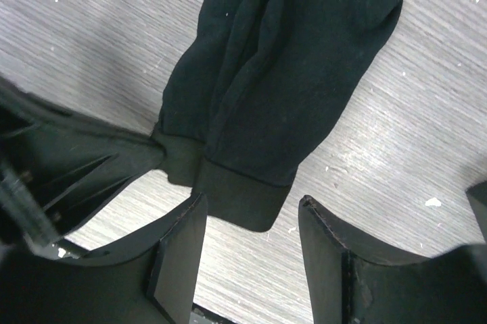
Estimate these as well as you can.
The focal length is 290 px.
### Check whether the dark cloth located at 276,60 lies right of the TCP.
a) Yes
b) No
a

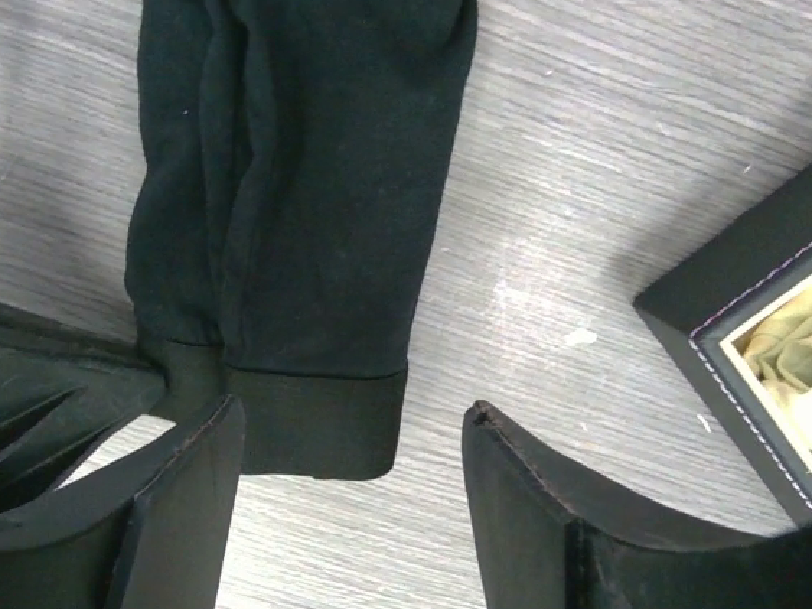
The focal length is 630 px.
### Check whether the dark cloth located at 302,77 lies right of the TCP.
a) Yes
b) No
b

